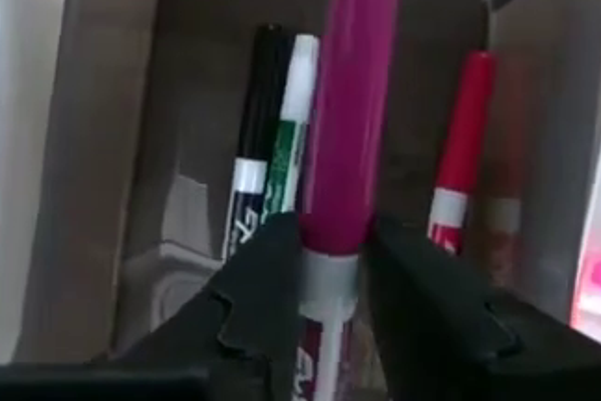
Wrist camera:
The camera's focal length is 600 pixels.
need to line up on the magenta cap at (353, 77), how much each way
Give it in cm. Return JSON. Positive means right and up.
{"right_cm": 0.1, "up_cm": 3.0}
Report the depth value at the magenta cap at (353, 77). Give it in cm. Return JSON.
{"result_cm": 9.6}
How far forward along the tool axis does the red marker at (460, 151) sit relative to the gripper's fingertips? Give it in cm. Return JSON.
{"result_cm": 8.6}
